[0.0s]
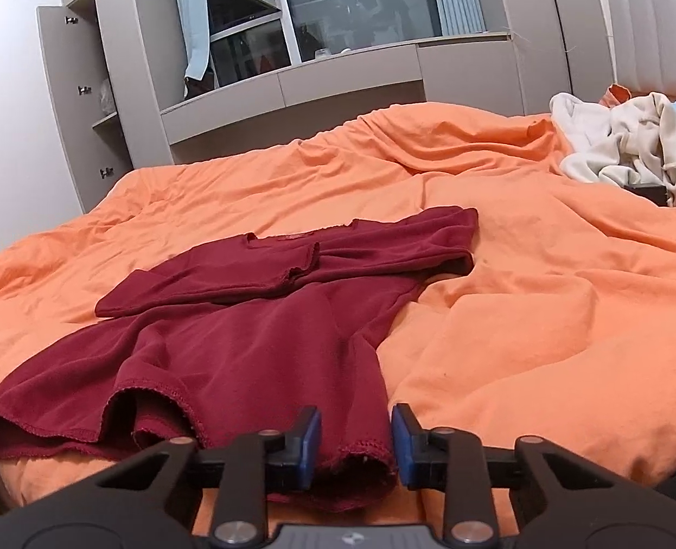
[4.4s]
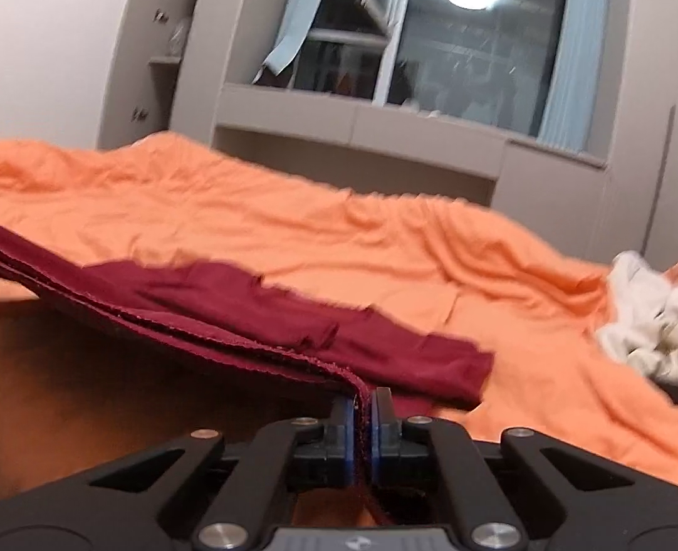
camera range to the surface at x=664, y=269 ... 1767 mm
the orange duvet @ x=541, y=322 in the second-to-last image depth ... 237 mm
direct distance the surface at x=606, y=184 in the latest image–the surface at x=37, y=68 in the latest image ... 2571 mm
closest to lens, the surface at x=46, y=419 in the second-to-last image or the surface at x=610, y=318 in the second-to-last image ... The surface at x=46, y=419 in the second-to-last image
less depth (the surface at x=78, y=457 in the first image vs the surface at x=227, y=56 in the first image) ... The surface at x=78, y=457 in the first image
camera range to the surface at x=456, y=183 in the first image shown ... 636 mm
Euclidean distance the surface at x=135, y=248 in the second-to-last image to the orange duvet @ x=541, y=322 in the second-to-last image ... 934 mm
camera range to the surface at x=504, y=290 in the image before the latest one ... 313 mm
